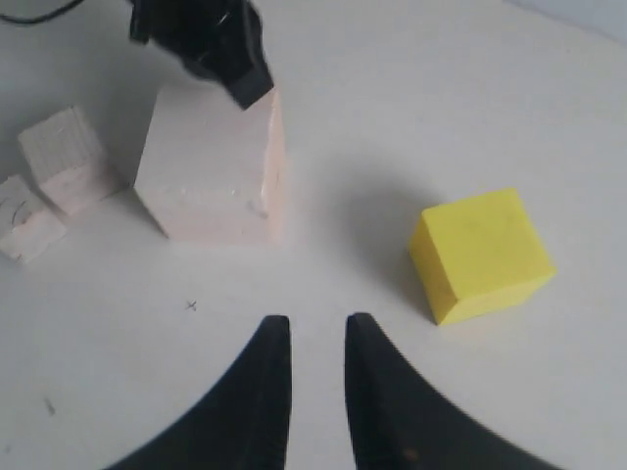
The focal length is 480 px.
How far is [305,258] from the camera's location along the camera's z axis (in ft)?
1.18

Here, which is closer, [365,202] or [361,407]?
[361,407]

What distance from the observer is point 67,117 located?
1.187ft

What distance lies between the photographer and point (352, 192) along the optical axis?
1.254 feet

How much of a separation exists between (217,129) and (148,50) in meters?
0.20

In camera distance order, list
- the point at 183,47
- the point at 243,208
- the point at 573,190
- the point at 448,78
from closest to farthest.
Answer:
the point at 183,47 → the point at 243,208 → the point at 573,190 → the point at 448,78

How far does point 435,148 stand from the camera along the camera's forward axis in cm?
39.7

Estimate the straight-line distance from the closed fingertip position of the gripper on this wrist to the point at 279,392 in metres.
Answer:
0.03

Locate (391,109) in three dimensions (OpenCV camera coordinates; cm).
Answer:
(6.8, -9.1, 41.6)

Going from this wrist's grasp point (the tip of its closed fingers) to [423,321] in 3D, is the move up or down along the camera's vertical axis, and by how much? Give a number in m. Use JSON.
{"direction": "down", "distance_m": 0.040}

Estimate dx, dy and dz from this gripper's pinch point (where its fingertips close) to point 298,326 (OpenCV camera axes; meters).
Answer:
(-0.011, 0.044, 0.218)

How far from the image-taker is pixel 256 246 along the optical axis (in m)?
0.37

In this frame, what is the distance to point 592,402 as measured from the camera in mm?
308

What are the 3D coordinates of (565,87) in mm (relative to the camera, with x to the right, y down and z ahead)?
(218, -110, 418)

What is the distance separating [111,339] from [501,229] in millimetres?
271

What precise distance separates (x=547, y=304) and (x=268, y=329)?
0.29 m

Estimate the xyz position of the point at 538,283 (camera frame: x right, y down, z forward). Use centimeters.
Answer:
(13.5, 4.1, 29.1)

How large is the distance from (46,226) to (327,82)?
0.836 feet

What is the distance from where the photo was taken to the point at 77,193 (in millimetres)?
367

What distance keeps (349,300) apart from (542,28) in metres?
0.32

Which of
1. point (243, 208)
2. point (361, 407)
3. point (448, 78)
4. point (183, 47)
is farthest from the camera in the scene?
point (448, 78)

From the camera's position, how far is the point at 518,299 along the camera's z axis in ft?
1.04

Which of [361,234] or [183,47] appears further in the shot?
[361,234]

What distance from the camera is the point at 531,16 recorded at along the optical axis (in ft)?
1.50

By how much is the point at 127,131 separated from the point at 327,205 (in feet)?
0.61

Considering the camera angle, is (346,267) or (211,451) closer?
(211,451)

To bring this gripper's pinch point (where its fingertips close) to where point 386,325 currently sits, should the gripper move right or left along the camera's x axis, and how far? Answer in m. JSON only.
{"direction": "right", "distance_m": 0.050}
